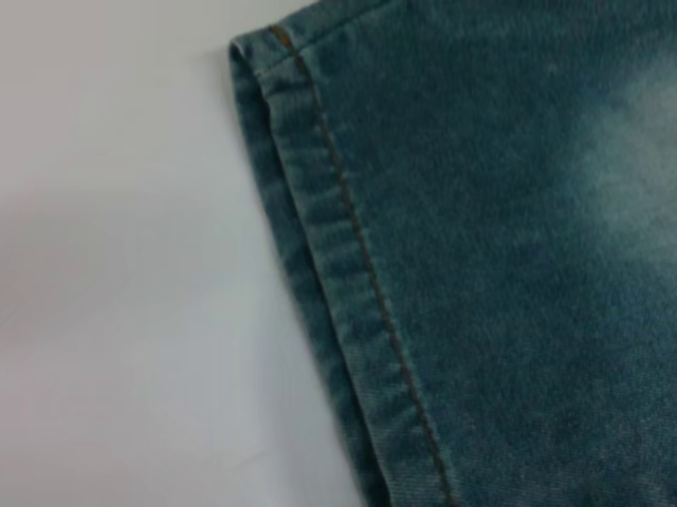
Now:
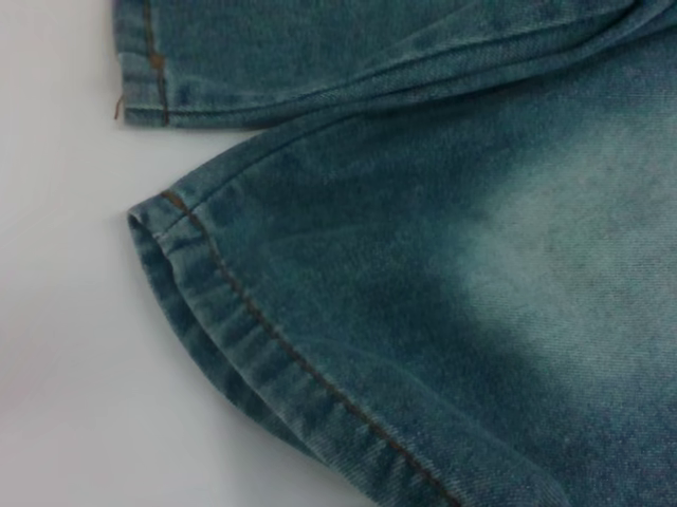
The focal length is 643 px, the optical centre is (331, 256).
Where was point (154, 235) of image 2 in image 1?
[256, 71]
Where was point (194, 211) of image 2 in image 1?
[300, 53]
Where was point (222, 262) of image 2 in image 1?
[323, 116]
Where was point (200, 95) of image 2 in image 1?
out of view
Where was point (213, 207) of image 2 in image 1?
[321, 52]
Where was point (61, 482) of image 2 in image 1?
[125, 331]
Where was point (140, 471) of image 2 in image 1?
[211, 331]
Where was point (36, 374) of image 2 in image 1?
[108, 214]
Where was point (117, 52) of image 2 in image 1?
out of view
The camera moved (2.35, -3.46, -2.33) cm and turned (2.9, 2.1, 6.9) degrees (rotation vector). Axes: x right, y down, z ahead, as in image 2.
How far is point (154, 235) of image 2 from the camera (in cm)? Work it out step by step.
Same point in image 1: (256, 71)
Lens distortion: small
With the camera's turn undone = (256, 71) rotated by (-2.9, -2.1, -6.9) degrees = (214, 116)
Disparity in y = 116 - 235 = -119 px
Pixels from centre = 116 - 256 = -140 px
Depth = (focal length · move down - pixels from centre · move ahead) / disparity = (643 · (-3.46) - (-140) · (-2.33)) / (-119) = (-2224.78 - 326.2) / (-119) = -2550.98 / (-119) = 21.4 cm
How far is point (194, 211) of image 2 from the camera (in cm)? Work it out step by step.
Same point in image 1: (300, 53)
Lens distortion: small
With the camera's turn undone = (300, 53) rotated by (-2.9, -2.1, -6.9) degrees = (255, 94)
Disparity in y = 94 - 211 = -117 px
Pixels from centre = 94 - 256 = -162 px
Depth = (focal length · move down - pixels from centre · move ahead) / disparity = (643 · (-3.46) - (-162) · (-2.33)) / (-117) = (-2224.78 - 377.46) / (-117) = -2602.24 / (-117) = 22.2 cm
